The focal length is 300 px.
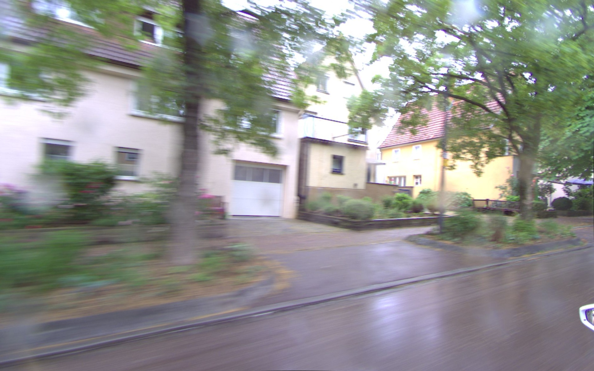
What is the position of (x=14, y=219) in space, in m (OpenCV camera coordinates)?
(-5.92, 0.64, 6.34)

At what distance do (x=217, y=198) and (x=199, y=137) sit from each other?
24.7 ft

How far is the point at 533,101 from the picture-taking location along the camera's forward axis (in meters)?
8.34

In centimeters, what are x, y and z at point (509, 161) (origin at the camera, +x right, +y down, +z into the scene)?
(1409, -169, 2039)

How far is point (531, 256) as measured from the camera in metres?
7.34

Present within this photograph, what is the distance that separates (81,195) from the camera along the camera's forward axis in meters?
7.35

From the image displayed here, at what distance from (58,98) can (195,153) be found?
607 cm

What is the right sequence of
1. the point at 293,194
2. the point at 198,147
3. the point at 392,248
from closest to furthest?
1. the point at 198,147
2. the point at 392,248
3. the point at 293,194

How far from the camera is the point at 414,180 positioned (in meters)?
27.6

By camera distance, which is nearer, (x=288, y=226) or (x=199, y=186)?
(x=199, y=186)

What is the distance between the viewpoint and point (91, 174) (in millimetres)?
7445

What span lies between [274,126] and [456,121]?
8990 mm

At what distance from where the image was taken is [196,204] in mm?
4893

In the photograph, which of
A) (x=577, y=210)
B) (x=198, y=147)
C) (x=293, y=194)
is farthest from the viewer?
(x=577, y=210)

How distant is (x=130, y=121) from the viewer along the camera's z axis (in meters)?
10.6

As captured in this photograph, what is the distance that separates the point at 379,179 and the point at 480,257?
13.6 metres

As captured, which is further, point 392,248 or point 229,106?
point 392,248

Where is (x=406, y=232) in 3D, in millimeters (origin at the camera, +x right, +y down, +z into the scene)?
(3482, 1390, 9899)

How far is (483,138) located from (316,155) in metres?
6.84

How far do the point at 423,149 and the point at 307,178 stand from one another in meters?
16.2

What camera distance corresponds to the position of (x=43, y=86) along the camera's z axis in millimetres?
6807

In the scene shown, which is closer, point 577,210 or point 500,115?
point 500,115

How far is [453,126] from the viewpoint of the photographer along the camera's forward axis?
487 inches
